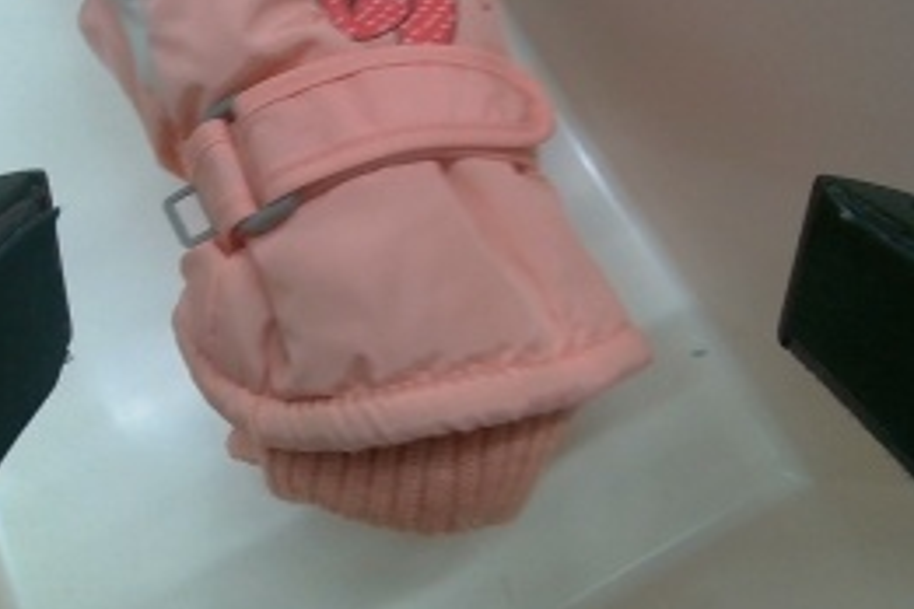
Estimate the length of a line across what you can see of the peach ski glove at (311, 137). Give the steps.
Physical size ≈ 6.9 cm
Edge pixels: (190, 186), (512, 59)
Apparent size = √((512 - 190)² + (186 - 59)²) = 346 px
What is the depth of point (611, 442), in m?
0.207
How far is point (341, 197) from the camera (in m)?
0.131
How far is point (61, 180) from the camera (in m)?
0.230
